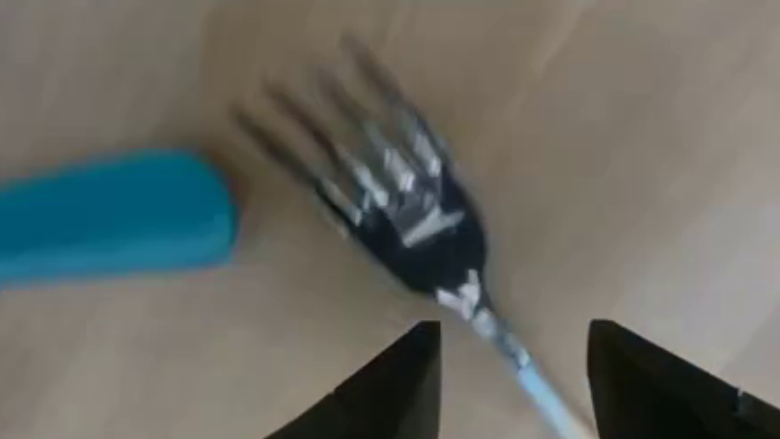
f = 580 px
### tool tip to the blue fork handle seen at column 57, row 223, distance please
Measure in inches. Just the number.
3

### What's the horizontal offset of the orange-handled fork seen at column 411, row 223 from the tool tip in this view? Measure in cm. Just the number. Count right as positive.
-2

